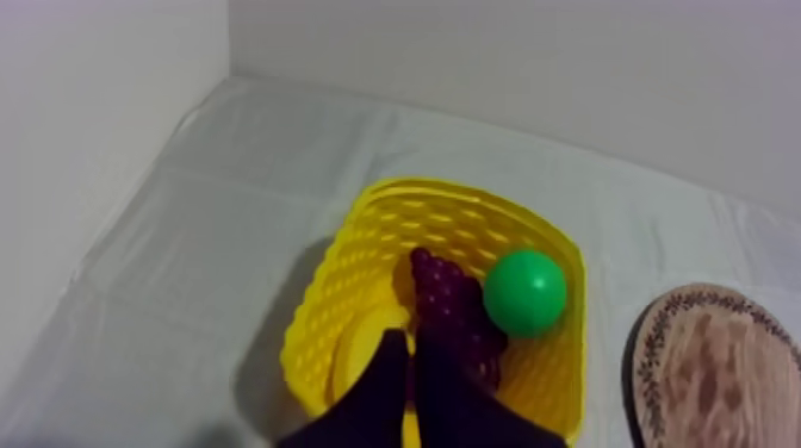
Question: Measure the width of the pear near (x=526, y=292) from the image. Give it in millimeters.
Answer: I'd put it at 65 millimeters.

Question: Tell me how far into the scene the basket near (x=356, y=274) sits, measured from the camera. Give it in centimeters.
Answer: 38.4 centimeters from the camera.

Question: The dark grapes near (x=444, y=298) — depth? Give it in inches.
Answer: 14.8 inches from the camera.

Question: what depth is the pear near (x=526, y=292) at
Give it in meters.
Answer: It's roughly 0.334 meters from the lens.

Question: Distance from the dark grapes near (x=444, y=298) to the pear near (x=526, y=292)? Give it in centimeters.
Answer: About 7.2 centimeters apart.

